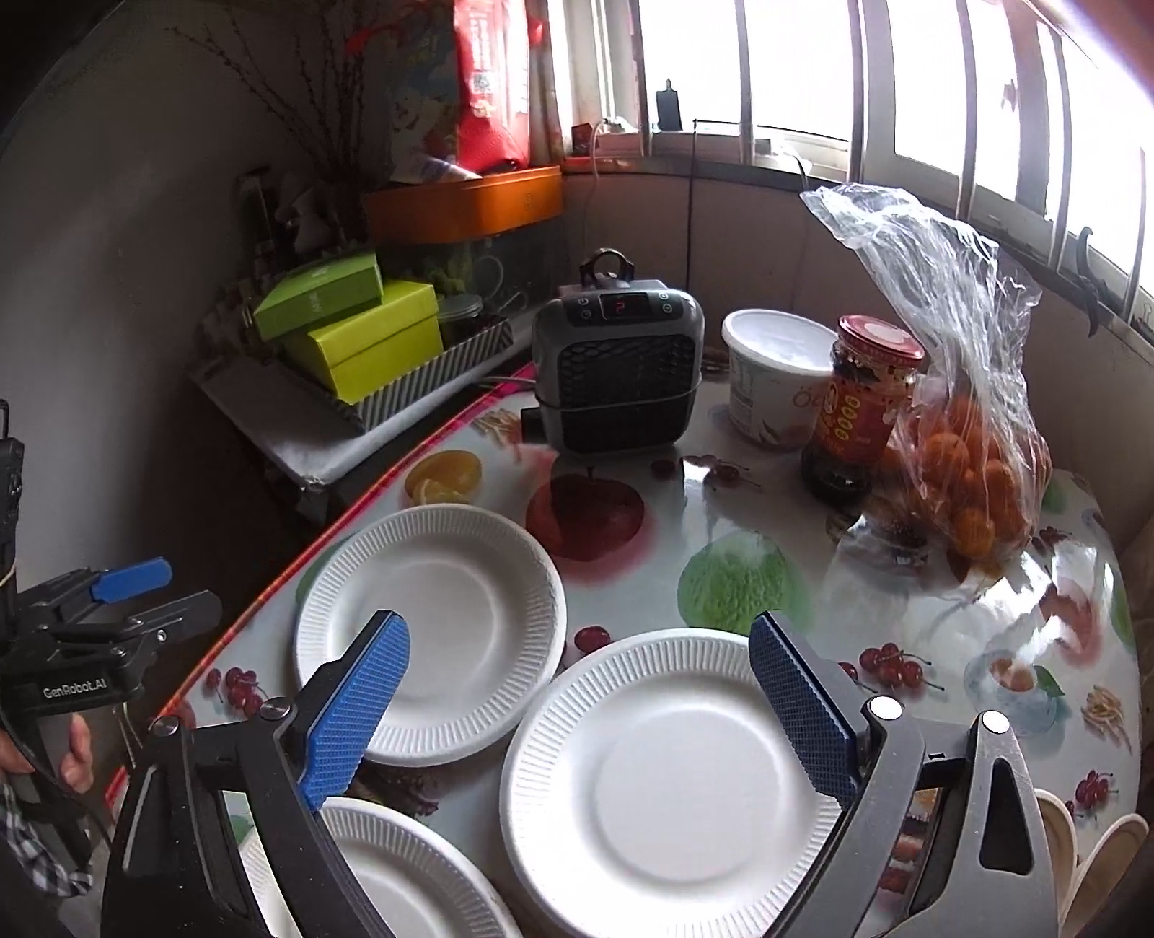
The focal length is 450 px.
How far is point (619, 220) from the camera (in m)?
0.537
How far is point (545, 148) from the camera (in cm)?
52.4
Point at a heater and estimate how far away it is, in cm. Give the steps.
Location: (617, 364)
Edge pixels: (531, 353), (702, 353)
Size in pixels = 702 - 531 = 171 px
Real size ~ 11.6 cm
Distance from the camera = focal length * real size / size in pixels = 450 * 11.6 / 171 = 30.5 cm
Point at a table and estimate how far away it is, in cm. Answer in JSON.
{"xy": [830, 504], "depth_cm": 30.4}
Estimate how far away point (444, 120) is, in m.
0.398
